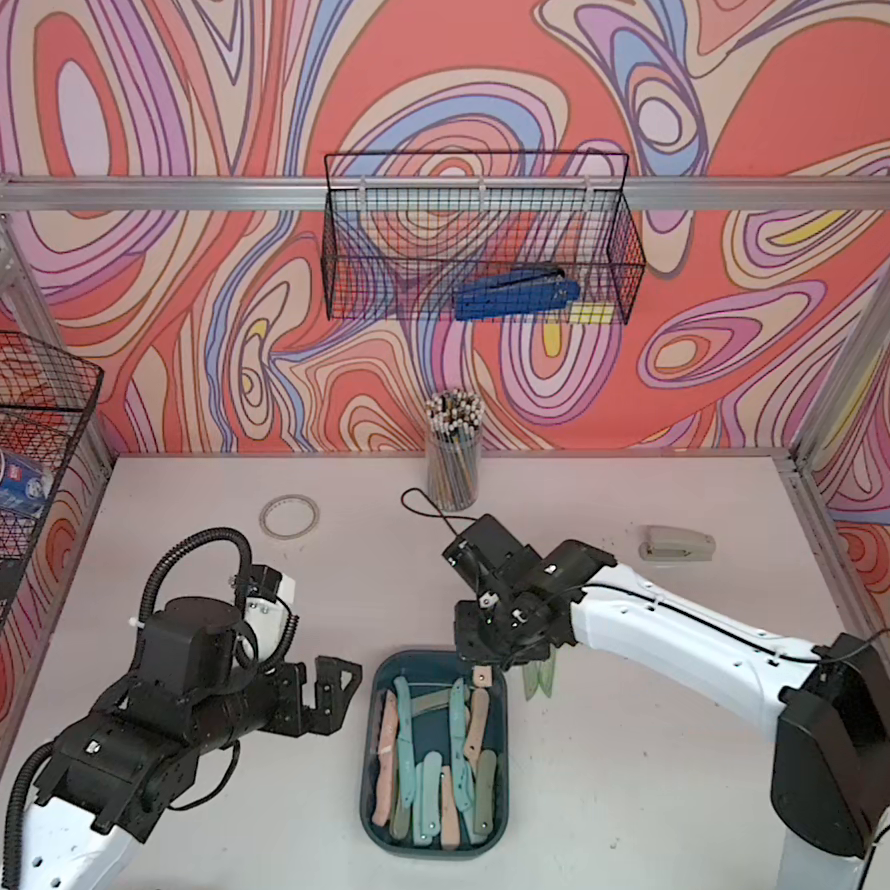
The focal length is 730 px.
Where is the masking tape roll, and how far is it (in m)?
(317, 516), 1.147 m
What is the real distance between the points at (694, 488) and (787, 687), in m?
0.75
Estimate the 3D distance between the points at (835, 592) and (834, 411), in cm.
30.7
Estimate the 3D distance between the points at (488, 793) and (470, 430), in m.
0.48
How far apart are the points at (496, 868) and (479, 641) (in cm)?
26.6
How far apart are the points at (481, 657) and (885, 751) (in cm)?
37.4
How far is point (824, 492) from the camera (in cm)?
123.7
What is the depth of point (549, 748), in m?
0.92
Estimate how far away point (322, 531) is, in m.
1.13
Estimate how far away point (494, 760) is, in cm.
88.4
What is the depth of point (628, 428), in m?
1.24
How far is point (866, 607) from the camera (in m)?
1.10
